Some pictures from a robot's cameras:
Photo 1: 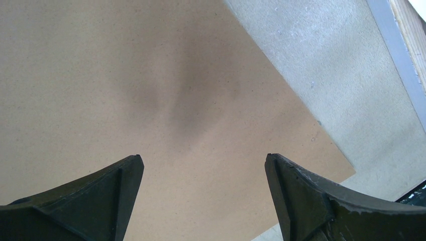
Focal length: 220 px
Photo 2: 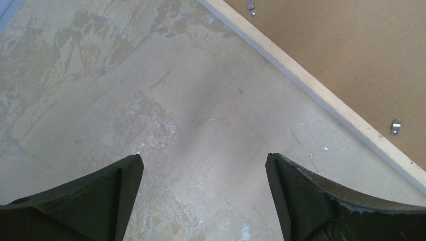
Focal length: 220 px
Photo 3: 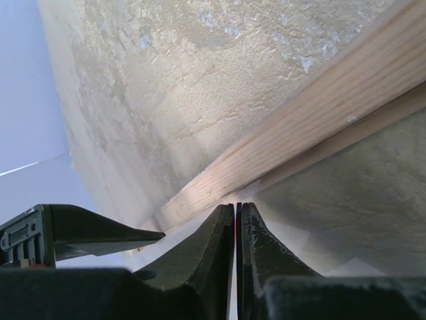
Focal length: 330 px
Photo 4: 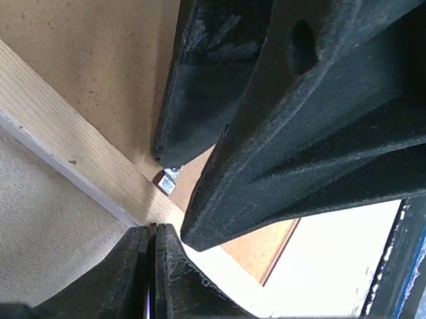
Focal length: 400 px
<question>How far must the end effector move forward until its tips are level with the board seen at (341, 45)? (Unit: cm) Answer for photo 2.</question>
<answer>18.4 cm.</answer>
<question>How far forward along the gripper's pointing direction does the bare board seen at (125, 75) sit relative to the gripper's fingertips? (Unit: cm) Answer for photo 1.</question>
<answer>6.0 cm.</answer>
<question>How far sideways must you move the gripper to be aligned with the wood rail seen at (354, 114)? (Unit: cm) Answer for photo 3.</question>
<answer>Right by 3.6 cm.</answer>
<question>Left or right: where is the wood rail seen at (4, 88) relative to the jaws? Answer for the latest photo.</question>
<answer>Left.</answer>
